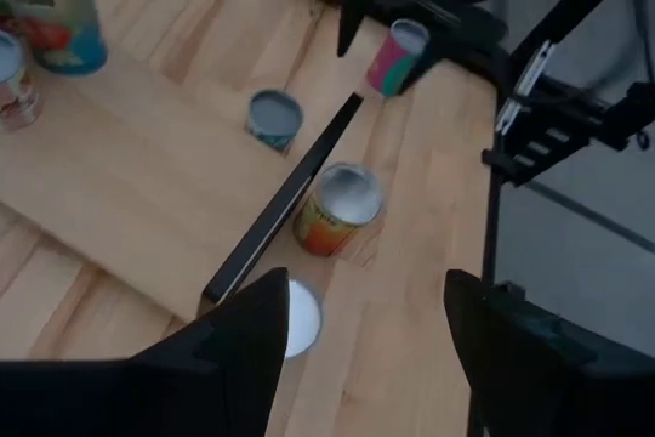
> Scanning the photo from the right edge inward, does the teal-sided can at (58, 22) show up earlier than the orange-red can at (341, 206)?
No
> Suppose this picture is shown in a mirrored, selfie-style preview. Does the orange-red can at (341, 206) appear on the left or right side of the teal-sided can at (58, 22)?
Left
